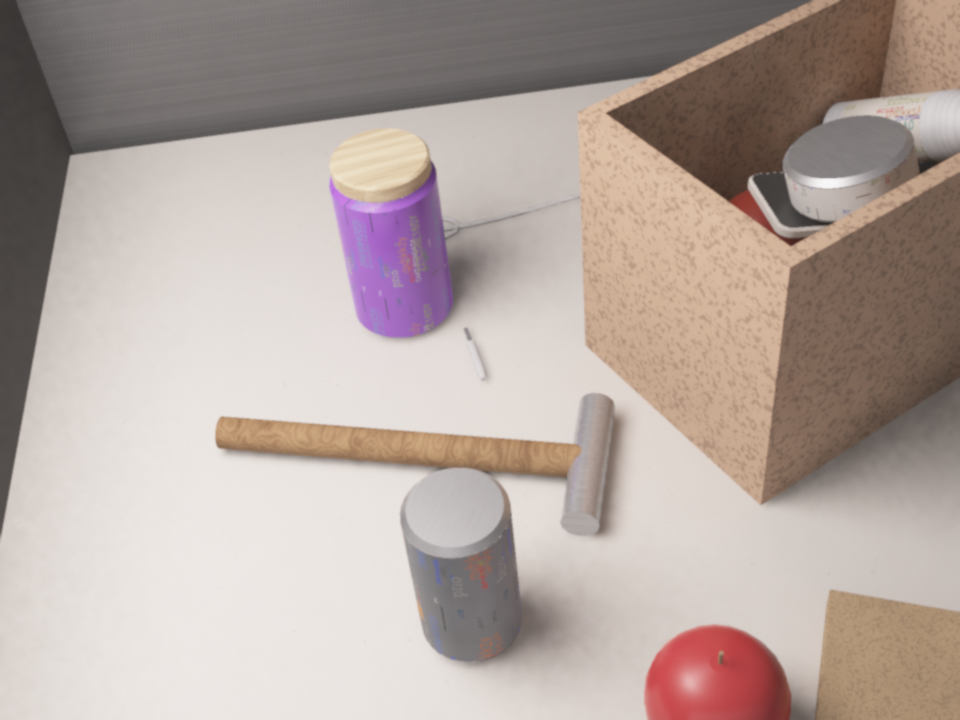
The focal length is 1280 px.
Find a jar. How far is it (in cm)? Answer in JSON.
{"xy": [391, 232], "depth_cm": 94.5}
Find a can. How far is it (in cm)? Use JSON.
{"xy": [463, 563], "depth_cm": 73.6}
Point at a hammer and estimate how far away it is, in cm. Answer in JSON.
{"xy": [453, 452], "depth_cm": 91.2}
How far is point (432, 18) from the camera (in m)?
1.202
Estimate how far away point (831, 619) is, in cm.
79.5
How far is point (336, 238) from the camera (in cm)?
112.4
